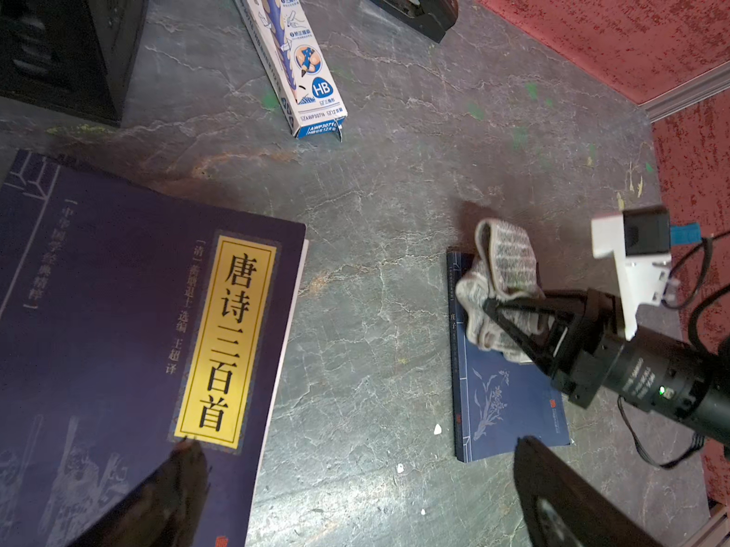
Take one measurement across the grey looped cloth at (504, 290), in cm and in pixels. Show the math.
Physical span ~ 7.5 cm
Edge pixels: (458, 281), (538, 297)
Apparent span = sqrt((538 - 458)**2 + (297 - 281)**2) = 82 px
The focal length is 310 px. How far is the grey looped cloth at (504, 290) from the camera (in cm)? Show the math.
Depth = focal length * physical span / apparent span = 310 * 7.5 / 82 = 28.4 cm
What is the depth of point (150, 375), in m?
0.147
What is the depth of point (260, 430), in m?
0.147
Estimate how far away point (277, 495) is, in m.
0.218
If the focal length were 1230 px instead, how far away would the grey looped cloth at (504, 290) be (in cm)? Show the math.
Depth = focal length * physical span / apparent span = 1230 * 7.5 / 82 = 112.5 cm
